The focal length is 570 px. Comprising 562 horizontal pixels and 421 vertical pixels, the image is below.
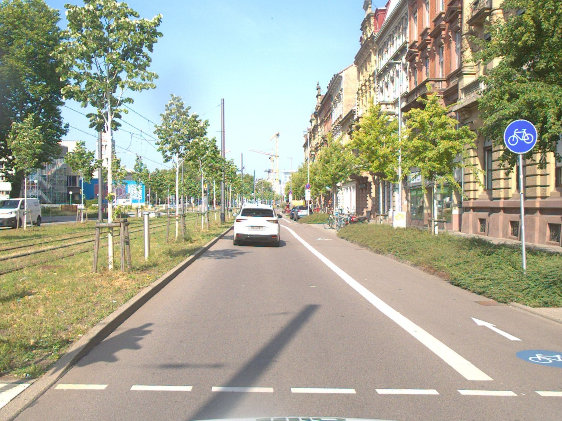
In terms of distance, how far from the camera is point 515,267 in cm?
1151

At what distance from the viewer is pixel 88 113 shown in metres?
12.0

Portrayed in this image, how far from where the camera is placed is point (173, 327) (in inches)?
276

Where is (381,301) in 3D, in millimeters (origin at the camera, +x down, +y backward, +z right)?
(1453, -9474, 1673)

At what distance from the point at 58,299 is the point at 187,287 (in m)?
2.60

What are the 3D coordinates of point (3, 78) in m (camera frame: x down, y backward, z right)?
(-12.60, -56.15, -27.74)

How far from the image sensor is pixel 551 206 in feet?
70.4

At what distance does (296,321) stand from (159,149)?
1539cm

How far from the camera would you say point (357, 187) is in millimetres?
65997

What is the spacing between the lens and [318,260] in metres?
16.3

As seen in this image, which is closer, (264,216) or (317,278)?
(317,278)

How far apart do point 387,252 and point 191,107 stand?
9.24 meters

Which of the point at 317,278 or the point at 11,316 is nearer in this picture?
the point at 11,316

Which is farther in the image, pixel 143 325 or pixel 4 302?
pixel 4 302

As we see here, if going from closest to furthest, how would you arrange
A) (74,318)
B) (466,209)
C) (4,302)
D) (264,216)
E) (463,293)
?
(74,318)
(4,302)
(463,293)
(264,216)
(466,209)

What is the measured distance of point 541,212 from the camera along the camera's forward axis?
72.5 feet

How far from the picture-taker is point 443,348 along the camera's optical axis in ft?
20.8

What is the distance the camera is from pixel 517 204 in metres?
24.1

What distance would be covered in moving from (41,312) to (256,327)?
300 centimetres

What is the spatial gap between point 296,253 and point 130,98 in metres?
8.48

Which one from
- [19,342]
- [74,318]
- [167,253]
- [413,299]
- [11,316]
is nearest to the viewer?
[19,342]

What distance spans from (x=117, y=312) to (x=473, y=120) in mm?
25261

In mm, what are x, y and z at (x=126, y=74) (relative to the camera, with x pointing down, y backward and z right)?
(-2668, -11582, -3183)
